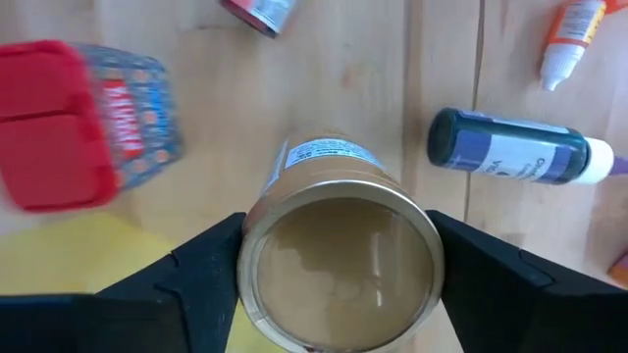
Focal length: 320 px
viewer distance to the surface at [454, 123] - 17 centimetres.
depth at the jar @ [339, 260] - 9 centimetres.
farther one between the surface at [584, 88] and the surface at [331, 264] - The surface at [584, 88].
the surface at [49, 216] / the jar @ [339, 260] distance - 23 centimetres.
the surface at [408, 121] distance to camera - 20 centimetres.
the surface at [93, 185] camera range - 13 centimetres.
